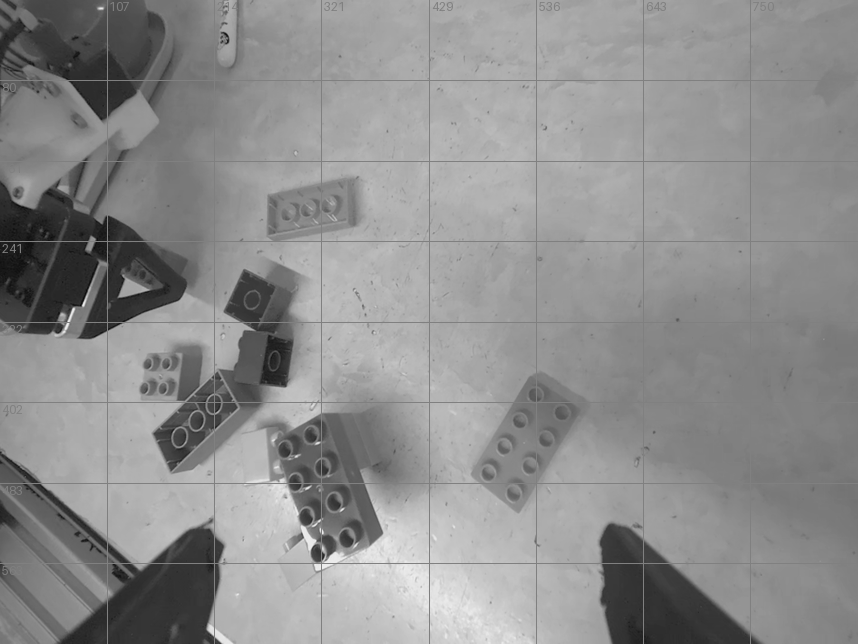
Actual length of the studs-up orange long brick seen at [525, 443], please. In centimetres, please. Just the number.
6.3
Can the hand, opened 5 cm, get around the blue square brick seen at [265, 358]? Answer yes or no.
Yes.
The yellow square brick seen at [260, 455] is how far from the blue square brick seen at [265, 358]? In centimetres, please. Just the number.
5.7
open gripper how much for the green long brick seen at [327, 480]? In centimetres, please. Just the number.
3.6
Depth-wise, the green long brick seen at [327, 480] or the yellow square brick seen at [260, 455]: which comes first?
green long brick
